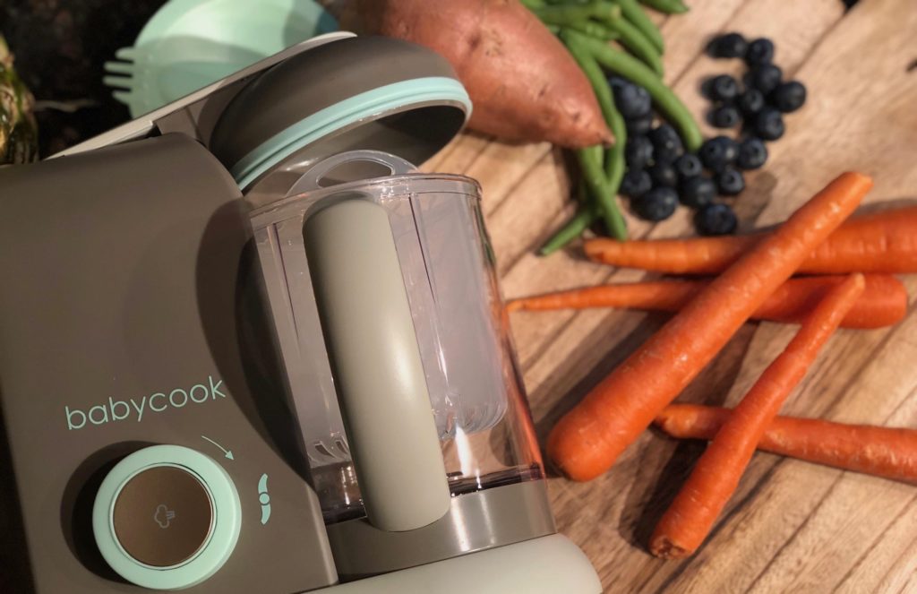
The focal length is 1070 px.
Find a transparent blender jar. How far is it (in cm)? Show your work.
Position in the image: (435, 319)
Endpoints: (334, 156), (468, 489)
Span in pixels = sqrt((468 - 334)^2 + (489 - 156)^2) = 359 px
True span: about 13.6 cm
Distance from the camera = focal length * true span / span in pixels = 1070 * 13.6 / 359 = 40.5 cm
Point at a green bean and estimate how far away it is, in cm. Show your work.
Position in the image: (613, 122)
Endpoints: (584, 36), (615, 237)
Span in pixels = sqrt((615 - 584)^2 + (237 - 36)^2) = 203 px
True span: about 10.4 cm
Distance from the camera = focal length * true span / span in pixels = 1070 * 10.4 / 203 = 54.8 cm
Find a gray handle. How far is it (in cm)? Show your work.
Position in the image: (377, 365)
Endpoints: (338, 202), (413, 527)
Span in pixels = sqrt((413 - 338)^2 + (527 - 202)^2) = 334 px
True span: about 10.3 cm
Distance from the camera = focal length * true span / span in pixels = 1070 * 10.3 / 334 = 33.0 cm
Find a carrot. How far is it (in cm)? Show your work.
Position in the image: (775, 307)
Endpoints: (509, 302), (905, 302)
Span in pixels = 905 - 509 = 396 px
True span: about 19.9 cm
Distance from the camera = focal length * true span / span in pixels = 1070 * 19.9 / 396 = 53.8 cm
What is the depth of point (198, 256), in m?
0.368
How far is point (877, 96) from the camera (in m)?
0.557
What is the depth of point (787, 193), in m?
0.556
